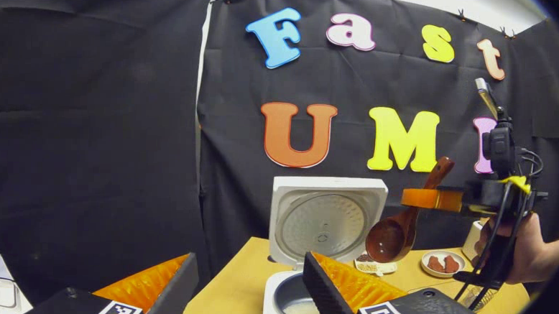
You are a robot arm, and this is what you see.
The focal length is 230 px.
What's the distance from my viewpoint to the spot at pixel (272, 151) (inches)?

37.7 inches

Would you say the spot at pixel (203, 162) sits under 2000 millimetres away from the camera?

yes

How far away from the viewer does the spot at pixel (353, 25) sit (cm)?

84.0 centimetres

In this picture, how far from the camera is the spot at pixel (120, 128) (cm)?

63.8 centimetres

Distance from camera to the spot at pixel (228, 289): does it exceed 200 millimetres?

yes

